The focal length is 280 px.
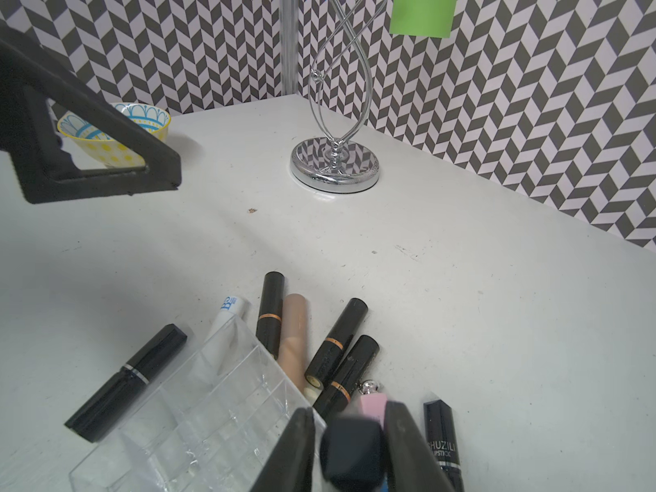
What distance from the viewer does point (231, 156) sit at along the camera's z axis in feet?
1.564

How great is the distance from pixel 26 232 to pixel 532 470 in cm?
50.7

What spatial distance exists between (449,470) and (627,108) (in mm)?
479

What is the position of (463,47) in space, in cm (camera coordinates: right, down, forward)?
(21.9, -29.9, 45.4)

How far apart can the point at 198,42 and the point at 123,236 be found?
439 mm

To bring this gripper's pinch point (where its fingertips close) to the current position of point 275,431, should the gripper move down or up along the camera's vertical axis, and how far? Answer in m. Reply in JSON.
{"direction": "down", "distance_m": 0.068}

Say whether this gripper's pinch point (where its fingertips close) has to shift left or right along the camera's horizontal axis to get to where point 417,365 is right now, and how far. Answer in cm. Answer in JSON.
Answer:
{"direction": "right", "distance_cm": 7.7}

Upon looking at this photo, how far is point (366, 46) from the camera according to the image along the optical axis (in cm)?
56.6

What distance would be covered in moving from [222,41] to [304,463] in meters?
0.718

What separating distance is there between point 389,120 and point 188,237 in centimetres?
46.8

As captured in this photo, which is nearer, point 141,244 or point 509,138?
point 141,244

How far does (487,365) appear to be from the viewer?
24.3cm

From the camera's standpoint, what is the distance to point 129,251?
29.6 cm

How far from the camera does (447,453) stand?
17.5 centimetres

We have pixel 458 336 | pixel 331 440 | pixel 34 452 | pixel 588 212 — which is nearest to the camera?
pixel 331 440

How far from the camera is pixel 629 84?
1.150 ft

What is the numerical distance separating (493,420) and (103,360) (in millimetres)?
309

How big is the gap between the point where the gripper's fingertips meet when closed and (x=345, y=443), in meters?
0.019

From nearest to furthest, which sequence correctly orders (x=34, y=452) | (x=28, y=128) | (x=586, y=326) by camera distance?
(x=28, y=128) < (x=34, y=452) < (x=586, y=326)

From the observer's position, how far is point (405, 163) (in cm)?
52.4

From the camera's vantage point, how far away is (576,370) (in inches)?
9.81

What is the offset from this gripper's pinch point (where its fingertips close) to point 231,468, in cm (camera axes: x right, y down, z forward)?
(-6.5, 7.9, 7.9)

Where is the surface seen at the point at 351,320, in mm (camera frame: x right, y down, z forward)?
(22, 64, 246)

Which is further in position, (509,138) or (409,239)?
(509,138)

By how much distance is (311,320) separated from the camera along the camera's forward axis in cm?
25.9

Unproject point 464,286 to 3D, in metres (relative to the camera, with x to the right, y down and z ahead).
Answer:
(0.159, 0.045, 0.313)
